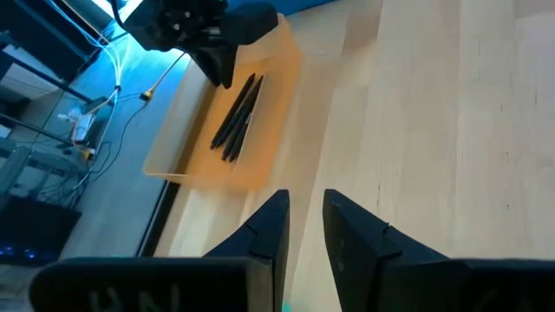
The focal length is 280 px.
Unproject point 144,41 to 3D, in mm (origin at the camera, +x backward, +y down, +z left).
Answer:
(-297, -126, 145)

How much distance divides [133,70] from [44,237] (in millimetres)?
1894

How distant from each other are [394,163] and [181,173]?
1.062 feet

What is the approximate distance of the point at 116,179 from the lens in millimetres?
2327

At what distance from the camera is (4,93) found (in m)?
3.660

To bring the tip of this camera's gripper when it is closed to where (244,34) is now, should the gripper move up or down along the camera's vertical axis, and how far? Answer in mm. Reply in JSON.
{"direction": "up", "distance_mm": 145}

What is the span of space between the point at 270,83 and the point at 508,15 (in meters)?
0.268

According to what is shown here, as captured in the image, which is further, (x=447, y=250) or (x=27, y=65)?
(x=27, y=65)

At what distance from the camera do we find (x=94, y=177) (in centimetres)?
255.6

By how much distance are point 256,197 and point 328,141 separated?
116 millimetres

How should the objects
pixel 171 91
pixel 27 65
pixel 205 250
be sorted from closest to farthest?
pixel 205 250
pixel 171 91
pixel 27 65

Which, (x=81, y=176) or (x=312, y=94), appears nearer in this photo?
(x=312, y=94)

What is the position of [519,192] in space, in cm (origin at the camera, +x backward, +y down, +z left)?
(-22.4, 2.7, -19.4)

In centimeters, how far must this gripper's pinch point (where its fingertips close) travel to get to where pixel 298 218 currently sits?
21.5

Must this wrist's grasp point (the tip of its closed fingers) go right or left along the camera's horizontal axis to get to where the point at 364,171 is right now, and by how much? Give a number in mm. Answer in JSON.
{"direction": "right", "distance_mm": 81}

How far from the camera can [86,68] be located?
12.949ft

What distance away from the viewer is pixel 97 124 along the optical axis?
9.630ft

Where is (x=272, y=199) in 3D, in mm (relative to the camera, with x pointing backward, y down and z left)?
(-99, 14, 3)

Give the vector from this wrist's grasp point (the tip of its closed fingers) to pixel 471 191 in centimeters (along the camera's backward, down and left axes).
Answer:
(-13.3, 0.9, -15.6)

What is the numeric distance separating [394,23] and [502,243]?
0.290m

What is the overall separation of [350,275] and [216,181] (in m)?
0.360

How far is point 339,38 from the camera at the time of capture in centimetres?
41.0

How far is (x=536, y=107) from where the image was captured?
24.3cm

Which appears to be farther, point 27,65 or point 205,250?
point 27,65

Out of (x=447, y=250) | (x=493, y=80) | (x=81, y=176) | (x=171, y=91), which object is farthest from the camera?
(x=81, y=176)

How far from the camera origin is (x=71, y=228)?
238.3 cm

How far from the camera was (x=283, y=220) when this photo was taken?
8.1 centimetres
